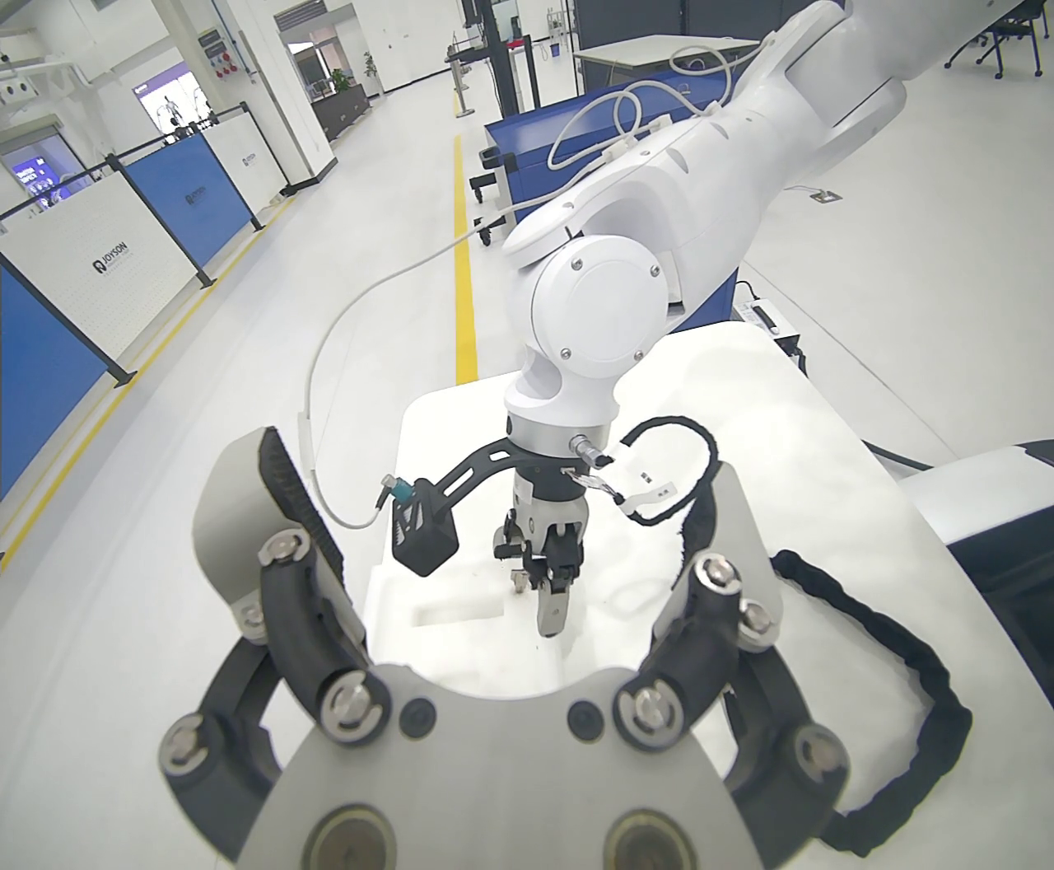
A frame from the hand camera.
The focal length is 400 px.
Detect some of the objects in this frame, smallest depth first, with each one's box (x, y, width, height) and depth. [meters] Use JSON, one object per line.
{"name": "white table", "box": [364, 324, 690, 546], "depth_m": 0.425}
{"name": "blue partition panel", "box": [485, 70, 240, 133], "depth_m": 0.962}
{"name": "blue partition panel", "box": [674, 269, 64, 63], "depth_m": 1.232}
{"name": "white table", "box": [574, 35, 184, 37], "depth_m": 1.798}
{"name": "black stanchion post", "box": [477, 0, 43, 118], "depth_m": 2.086}
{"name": "white partition panel", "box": [0, 174, 196, 185], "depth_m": 2.636}
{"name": "blue partition panel", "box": [128, 135, 124, 131], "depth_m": 3.483}
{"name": "display screen", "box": [133, 62, 78, 71], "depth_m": 4.170}
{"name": "white partition panel", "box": [203, 113, 84, 102], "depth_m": 4.196}

